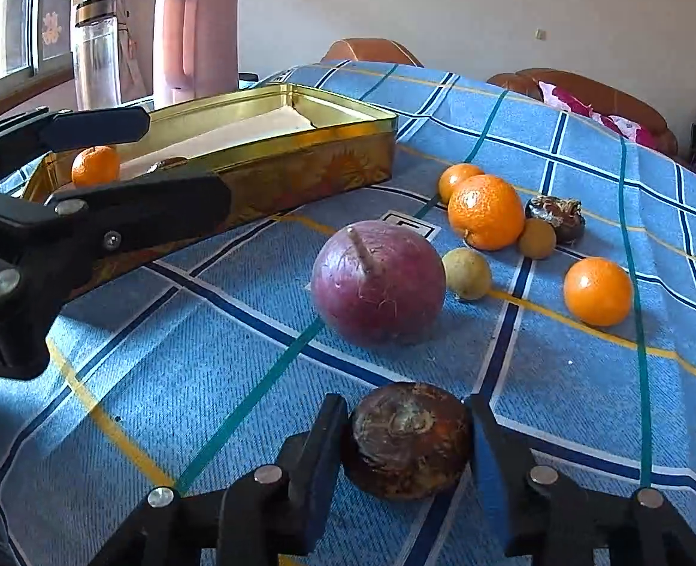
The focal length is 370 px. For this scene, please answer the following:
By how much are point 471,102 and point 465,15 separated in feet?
7.921

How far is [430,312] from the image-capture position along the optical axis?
0.133m

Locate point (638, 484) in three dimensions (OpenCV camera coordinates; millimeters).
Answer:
(110, 78, 93)

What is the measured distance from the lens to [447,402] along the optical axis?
0.336 ft

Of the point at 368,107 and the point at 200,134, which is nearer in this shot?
the point at 368,107

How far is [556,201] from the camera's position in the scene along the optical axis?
22.7 centimetres

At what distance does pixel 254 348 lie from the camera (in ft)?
0.495

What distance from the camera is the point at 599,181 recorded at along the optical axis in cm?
29.5

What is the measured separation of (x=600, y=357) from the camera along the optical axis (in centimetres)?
14.6

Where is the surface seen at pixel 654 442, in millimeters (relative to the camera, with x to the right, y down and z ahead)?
(129, 67, 105)

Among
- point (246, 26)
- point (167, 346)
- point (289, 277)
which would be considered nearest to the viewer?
point (167, 346)

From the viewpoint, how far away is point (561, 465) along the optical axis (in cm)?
10.6

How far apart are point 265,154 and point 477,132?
0.821ft

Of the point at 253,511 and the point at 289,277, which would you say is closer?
the point at 253,511

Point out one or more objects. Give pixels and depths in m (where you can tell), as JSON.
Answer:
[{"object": "purple fruit", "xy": [378, 283], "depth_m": 0.123}, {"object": "clear water bottle", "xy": [97, 56]}, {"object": "small yellow-green fruit", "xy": [467, 273], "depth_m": 0.169}, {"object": "dark brown round fruit", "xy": [410, 439], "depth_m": 0.094}]

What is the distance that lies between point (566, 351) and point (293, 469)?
0.138 metres

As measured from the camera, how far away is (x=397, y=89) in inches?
16.33

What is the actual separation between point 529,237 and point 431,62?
102.11 inches
